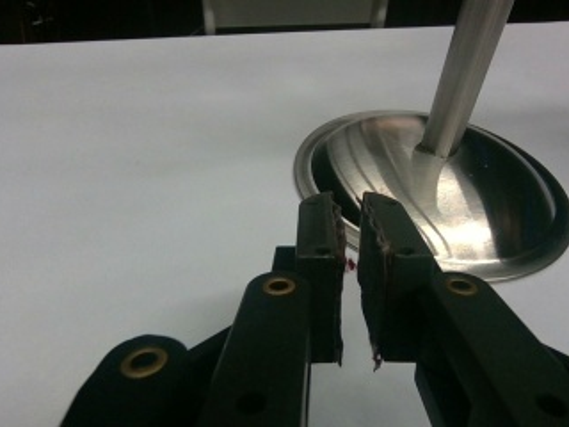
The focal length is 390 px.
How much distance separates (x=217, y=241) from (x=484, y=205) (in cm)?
12.9

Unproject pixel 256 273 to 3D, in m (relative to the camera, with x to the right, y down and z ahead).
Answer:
(-0.011, 0.024, 0.157)

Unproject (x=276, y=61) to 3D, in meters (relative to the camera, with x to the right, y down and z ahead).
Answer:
(-0.006, -0.129, 0.329)

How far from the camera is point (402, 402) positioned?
11.8 cm

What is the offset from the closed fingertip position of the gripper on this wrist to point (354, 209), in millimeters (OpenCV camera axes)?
(16, -10, 71)

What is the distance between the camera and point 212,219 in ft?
0.59

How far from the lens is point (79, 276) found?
154mm

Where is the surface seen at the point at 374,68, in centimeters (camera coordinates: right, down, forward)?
(7.7, -12.4, 32.4)

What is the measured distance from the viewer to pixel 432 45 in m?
0.38

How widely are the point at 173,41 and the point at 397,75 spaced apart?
7.85 inches

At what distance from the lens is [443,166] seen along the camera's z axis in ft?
0.67

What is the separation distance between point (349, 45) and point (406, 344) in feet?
1.14

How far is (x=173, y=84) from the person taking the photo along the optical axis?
287mm

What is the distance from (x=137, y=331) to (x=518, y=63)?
1.290ft

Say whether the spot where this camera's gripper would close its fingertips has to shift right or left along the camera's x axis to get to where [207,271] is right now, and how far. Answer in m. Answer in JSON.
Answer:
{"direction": "left", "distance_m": 0.048}

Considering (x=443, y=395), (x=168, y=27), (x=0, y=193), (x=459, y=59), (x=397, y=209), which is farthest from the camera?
(x=168, y=27)

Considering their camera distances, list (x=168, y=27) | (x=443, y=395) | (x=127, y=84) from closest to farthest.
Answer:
(x=443, y=395) < (x=127, y=84) < (x=168, y=27)

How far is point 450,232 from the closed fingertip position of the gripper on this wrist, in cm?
8.2

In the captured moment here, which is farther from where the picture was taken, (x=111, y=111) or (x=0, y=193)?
(x=111, y=111)

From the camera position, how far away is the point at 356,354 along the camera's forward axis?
13.0cm

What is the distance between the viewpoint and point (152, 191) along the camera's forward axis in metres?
0.19

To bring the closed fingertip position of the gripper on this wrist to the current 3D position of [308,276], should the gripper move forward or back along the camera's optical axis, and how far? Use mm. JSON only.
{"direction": "back", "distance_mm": 37}

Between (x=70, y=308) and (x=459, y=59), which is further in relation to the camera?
(x=459, y=59)

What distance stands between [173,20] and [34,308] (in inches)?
77.36

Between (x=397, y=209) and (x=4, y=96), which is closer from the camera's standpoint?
(x=397, y=209)

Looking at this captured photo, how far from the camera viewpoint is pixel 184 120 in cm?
24.8

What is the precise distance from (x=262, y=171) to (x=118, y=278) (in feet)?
0.29
